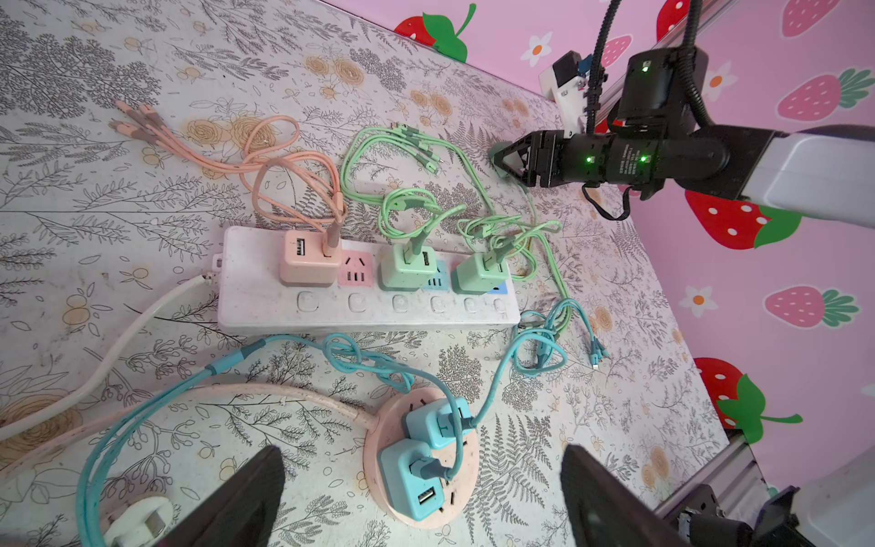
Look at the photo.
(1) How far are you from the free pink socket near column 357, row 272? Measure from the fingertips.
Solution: About 20.8 cm.
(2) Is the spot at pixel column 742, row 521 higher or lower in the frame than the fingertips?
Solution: Lower.
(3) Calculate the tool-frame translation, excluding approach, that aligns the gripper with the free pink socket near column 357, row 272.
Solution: 5.9 cm to the left and 2.8 cm down.
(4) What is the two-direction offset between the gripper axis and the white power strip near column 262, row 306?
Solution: 12.1 cm to the left and 3.0 cm down.
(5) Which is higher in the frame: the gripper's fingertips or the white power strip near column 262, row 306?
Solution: The white power strip near column 262, row 306.
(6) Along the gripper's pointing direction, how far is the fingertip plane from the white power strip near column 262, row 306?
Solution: About 14.4 cm.
